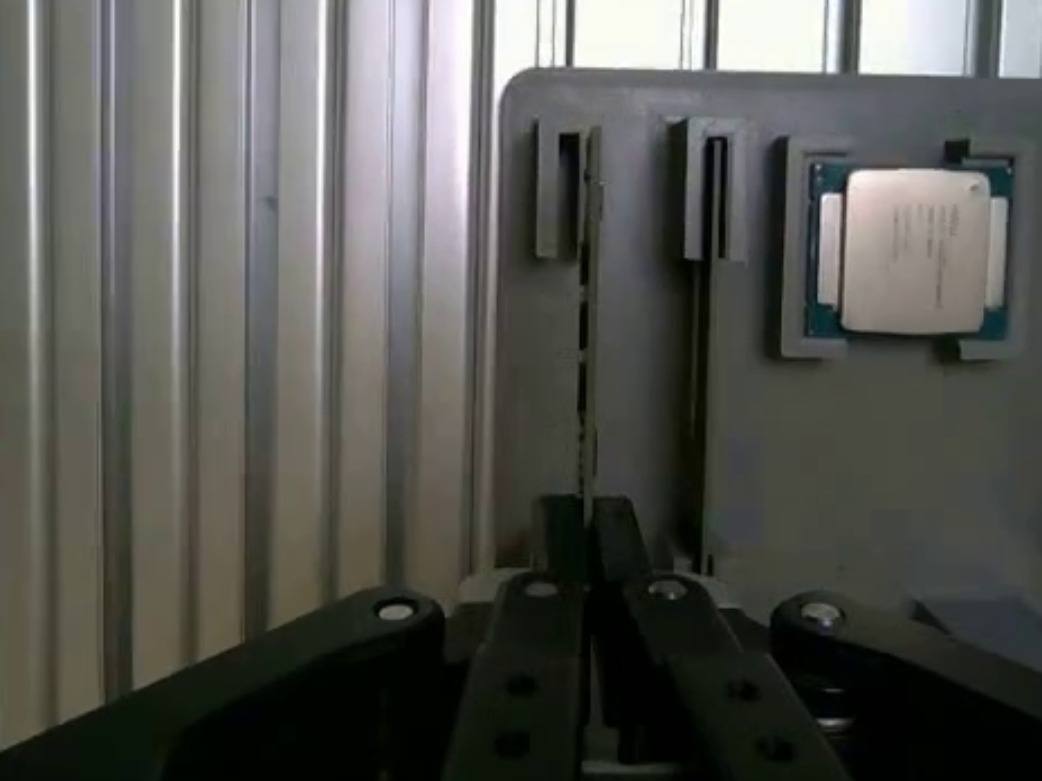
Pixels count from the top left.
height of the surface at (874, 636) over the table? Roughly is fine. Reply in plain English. Measured up from the table, the surface at (874, 636) is at 0.15 meters.
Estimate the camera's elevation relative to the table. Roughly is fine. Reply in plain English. The lens's height over the table is 0.25 meters.
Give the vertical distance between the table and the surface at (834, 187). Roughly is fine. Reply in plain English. The surface at (834, 187) is 0.02 meters above the table.
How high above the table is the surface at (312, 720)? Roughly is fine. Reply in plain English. Measured up from the table, the surface at (312, 720) is at 0.16 meters.
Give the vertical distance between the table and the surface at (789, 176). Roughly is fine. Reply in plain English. The surface at (789, 176) is 0.02 meters above the table.
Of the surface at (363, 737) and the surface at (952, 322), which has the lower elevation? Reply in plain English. The one that's lower is the surface at (952, 322).
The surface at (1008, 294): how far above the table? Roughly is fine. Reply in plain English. Measured up from the table, the surface at (1008, 294) is at 0.02 meters.
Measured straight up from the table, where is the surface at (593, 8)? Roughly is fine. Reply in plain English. Measured up from the table, the surface at (593, 8) is at 0.00 meters.
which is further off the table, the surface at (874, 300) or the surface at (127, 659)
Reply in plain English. Of the surface at (874, 300) and the surface at (127, 659), the surface at (874, 300) is higher.
